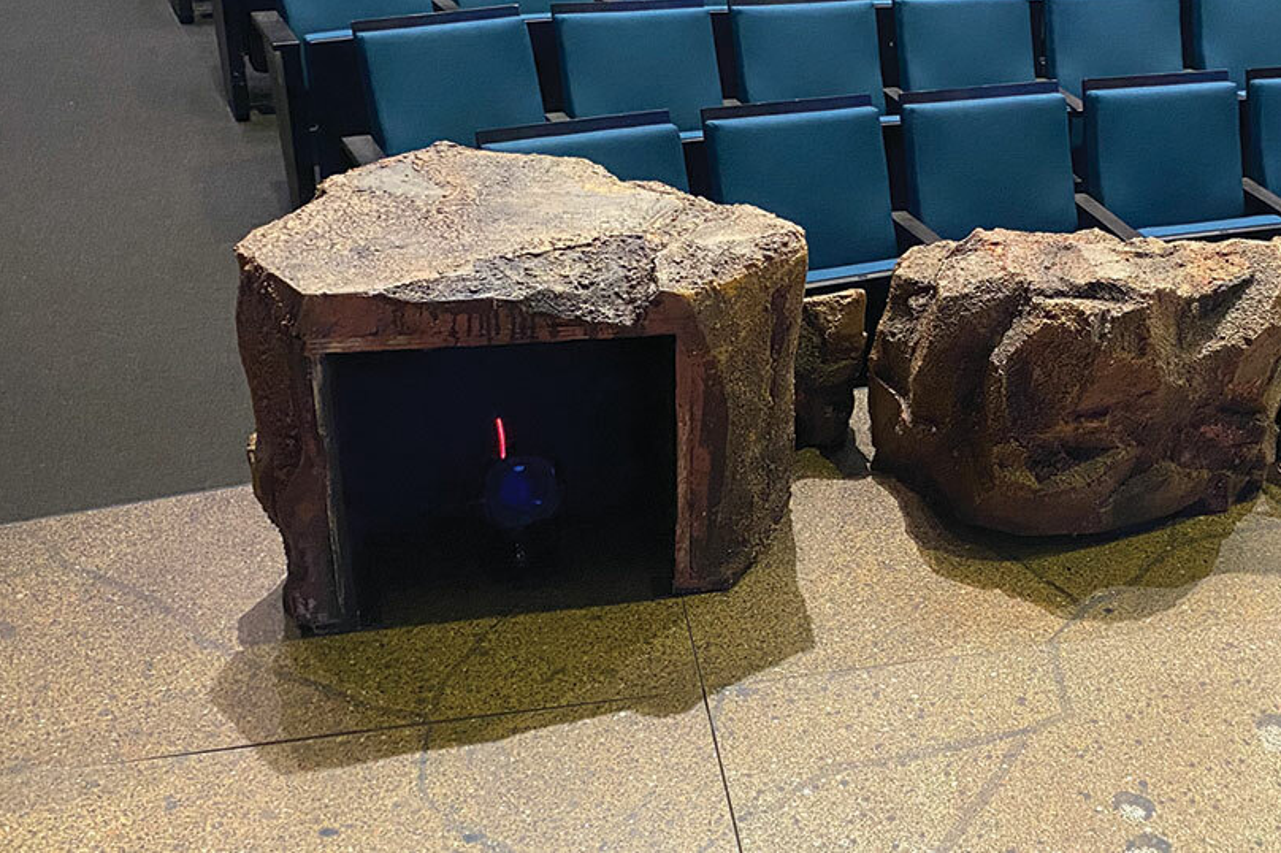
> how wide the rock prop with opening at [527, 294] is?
3.4 ft
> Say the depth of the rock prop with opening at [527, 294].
11.7 ft
